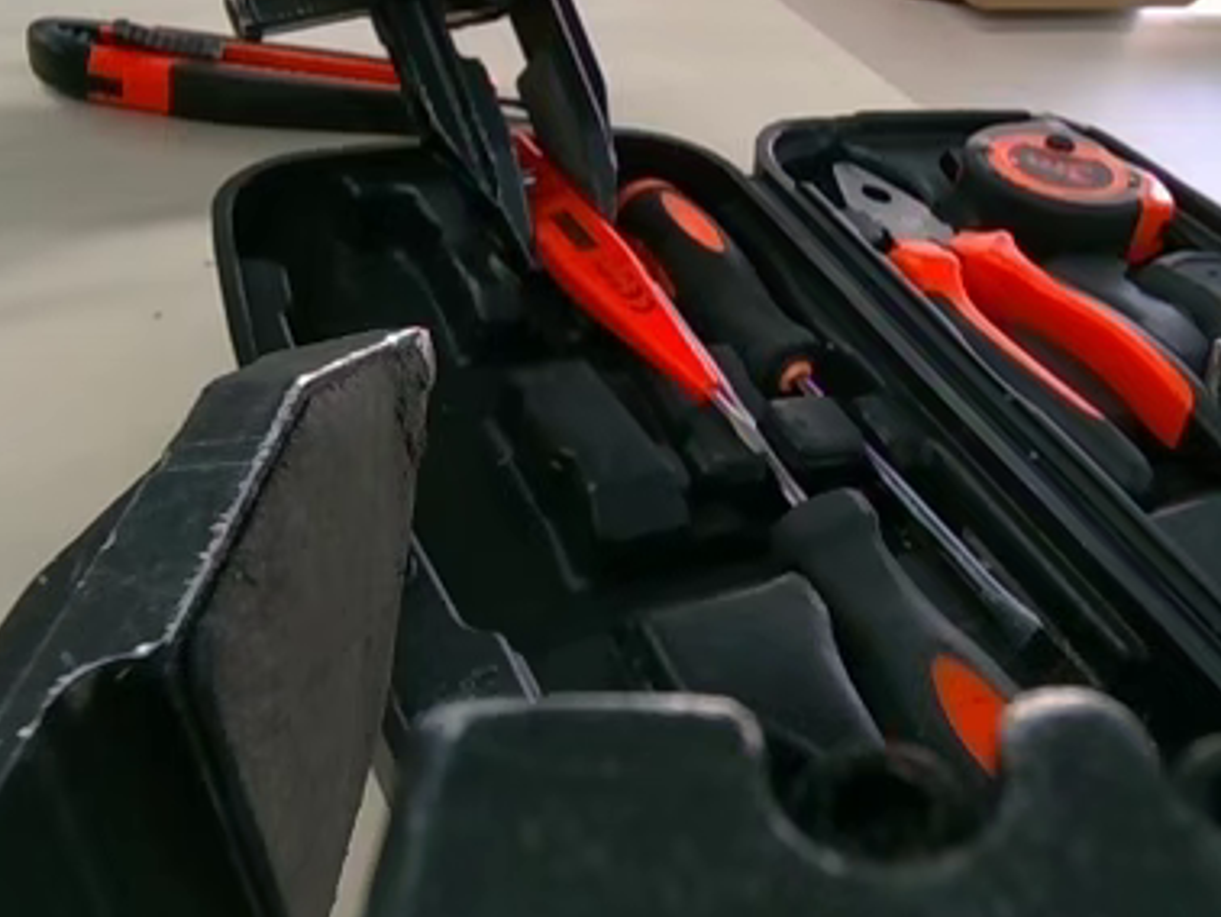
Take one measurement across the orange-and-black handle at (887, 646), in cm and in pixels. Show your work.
Physical size ≈ 2.1 cm
Opposite edges: (851, 675), (935, 608)
Apparent size = √((935 - 851)² + (675 - 608)²) = 107 px
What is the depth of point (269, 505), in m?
0.067
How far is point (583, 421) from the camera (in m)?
0.267
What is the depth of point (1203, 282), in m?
0.368
